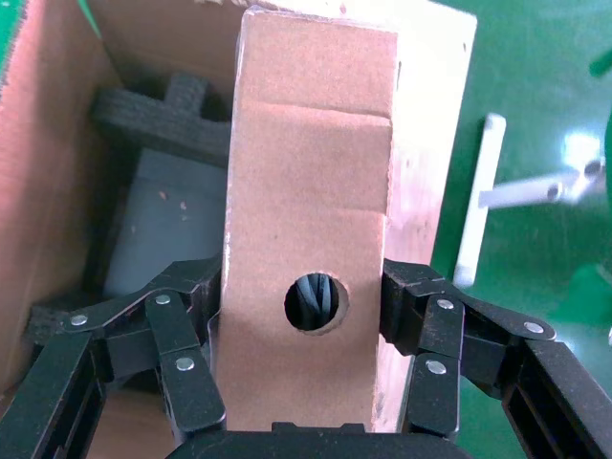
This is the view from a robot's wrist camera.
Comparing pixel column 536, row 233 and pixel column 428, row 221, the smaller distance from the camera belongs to pixel column 428, row 221.
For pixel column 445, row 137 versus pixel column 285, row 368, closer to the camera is pixel column 285, row 368.
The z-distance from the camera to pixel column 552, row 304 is 1443mm.
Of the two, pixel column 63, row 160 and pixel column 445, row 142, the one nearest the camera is pixel column 63, row 160.
